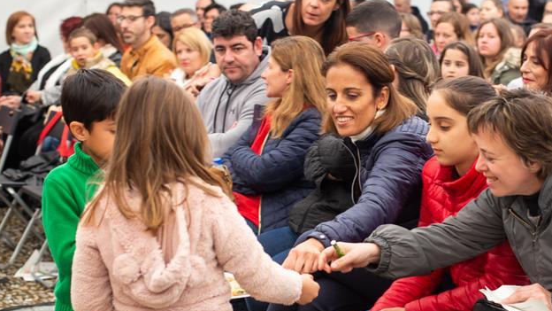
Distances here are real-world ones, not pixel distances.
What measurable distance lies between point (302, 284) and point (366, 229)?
2.41 ft

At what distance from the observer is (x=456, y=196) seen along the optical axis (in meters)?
3.73

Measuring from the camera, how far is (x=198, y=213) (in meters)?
2.89

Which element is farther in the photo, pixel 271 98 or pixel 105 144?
pixel 271 98

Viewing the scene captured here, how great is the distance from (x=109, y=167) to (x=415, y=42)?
7.21ft

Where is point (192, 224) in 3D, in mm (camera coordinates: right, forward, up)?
(-242, 2883, -200)

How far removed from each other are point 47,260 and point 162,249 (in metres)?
4.83

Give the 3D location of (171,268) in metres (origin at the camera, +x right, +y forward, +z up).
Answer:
(-0.30, 2.82, -0.32)

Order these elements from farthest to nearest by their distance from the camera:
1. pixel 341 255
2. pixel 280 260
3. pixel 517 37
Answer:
pixel 517 37
pixel 280 260
pixel 341 255

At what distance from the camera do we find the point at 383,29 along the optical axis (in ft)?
18.6

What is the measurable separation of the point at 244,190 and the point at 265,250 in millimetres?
472

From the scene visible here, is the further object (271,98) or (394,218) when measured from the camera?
(271,98)

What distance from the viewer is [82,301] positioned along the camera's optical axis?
2999 mm

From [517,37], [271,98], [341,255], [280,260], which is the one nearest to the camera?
[341,255]

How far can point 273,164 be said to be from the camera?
4642 mm

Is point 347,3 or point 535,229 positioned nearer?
point 535,229

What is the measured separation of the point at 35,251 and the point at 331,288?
4.07m

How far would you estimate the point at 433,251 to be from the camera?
3.50 metres

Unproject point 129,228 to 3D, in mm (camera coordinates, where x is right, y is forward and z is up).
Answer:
(-426, 2896, -211)

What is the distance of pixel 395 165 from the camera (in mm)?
3915

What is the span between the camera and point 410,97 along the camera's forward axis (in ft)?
15.0

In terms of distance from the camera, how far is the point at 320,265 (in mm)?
3452

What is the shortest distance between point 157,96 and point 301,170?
72.7 inches
